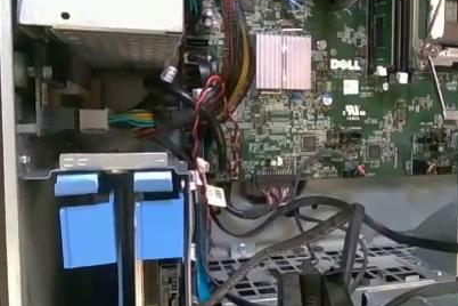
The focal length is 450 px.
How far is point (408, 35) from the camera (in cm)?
37.2
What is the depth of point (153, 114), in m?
0.274
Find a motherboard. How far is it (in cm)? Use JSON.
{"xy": [395, 75], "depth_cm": 36.1}
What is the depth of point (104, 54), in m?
0.238
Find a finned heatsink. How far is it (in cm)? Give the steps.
Position in the image: (281, 55)
Edge pixels: (283, 34), (283, 89)
Size in pixels = 89 − 34 = 55 px
True size ≈ 4.1 cm
Depth = focal length × true size ÷ size in pixels = 450 × 4.1 ÷ 55 = 33.5 cm
